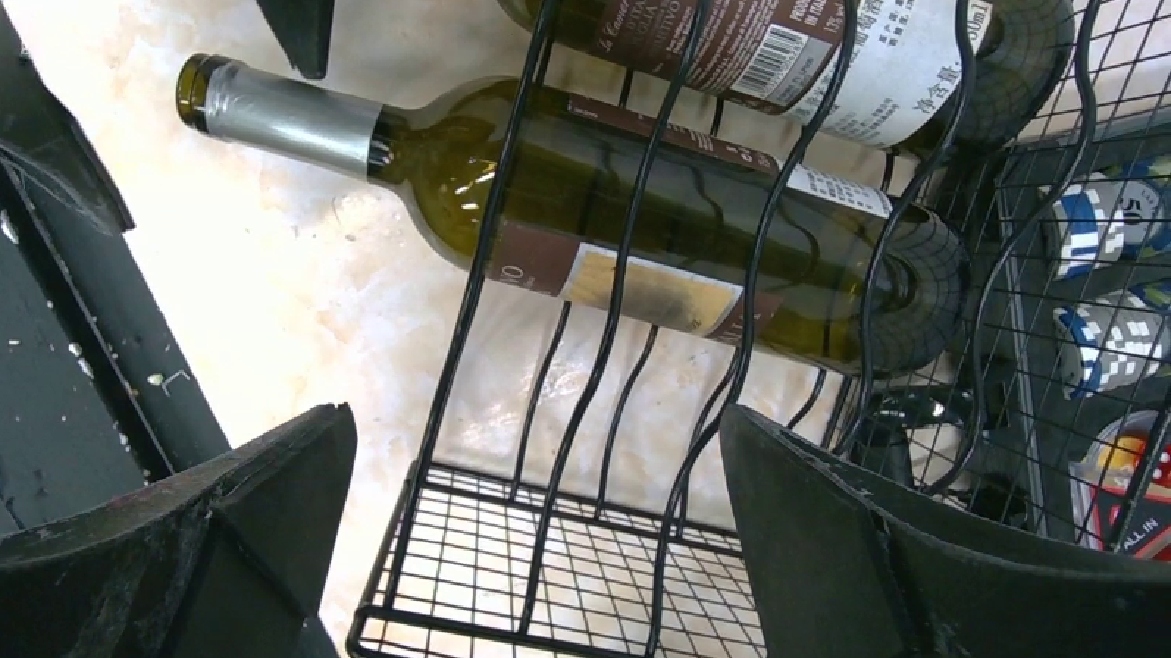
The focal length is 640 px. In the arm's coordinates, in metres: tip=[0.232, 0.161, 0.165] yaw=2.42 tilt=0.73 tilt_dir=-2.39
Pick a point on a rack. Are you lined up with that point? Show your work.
Rack: at (507, 573)
Where the gripper would land if lowered straight down: (507, 329)
Gap right in the image ≈ 0.000 m
Gap up in the image ≈ -0.125 m
Image right, in the arm's axes = (cos(yaw), sin(yaw)) = (cos(2.42), sin(2.42)) = (-0.751, 0.661)
Image up, in the arm's axes = (-sin(yaw), cos(yaw)) = (-0.661, -0.751)
Move = gap right × image right + gap up × image up = 0.000 × (-0.751, 0.661) + (-0.125) × (-0.661, -0.751) = (0.083, 0.094) m
Goal = tip + move = (0.232, 0.161) + (0.083, 0.094) = (0.315, 0.255) m
Distance to move = √(0.083² + 0.094²) = 0.125 m
Lined up (within 0.02 m)? 0.125 ≥ 0.02, so no
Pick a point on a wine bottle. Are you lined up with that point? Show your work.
Wine bottle: at (425, 152)
Where the gripper would land if lowered straight down: (507, 329)
Gap right in the image ≈ -0.031 m
Gap up in the image ≈ 0.071 m
Image right, in the arm's axes = (cos(yaw), sin(yaw)) = (cos(2.42), sin(2.42)) = (-0.751, 0.661)
Image up, in the arm's axes = (-sin(yaw), cos(yaw)) = (-0.661, -0.751)
Move = gap right × image right + gap up × image up = -0.031 × (-0.751, 0.661) + 0.071 × (-0.661, -0.751) = (-0.024, -0.074) m
Goal = tip + move = (0.232, 0.161) + (-0.024, -0.074) = (0.208, 0.087) m
Distance to move = √((-0.024)² + (-0.074)²) = 0.078 m
Lined up (within 0.02 m)? 0.078 ≥ 0.02, so no
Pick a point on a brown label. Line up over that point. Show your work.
Brown label: at (770, 37)
Where the gripper would land if lowered straight down: (507, 329)
Gap right in the image ≈ 0.085 m
Gap up in the image ≈ 0.109 m
Image right, in the arm's axes = (cos(yaw), sin(yaw)) = (cos(2.42), sin(2.42)) = (-0.751, 0.661)
Image up, in the arm's axes = (-sin(yaw), cos(yaw)) = (-0.661, -0.751)
Move = gap right × image right + gap up × image up = 0.085 × (-0.751, 0.661) + 0.109 × (-0.661, -0.751) = (-0.136, -0.026) m
Goal = tip + move = (0.232, 0.161) + (-0.136, -0.026) = (0.096, 0.135) m
Distance to move = √((-0.136)² + (-0.026)²) = 0.138 m
Already lined up (within 0.02 m)? 0.138 ≥ 0.02, so no
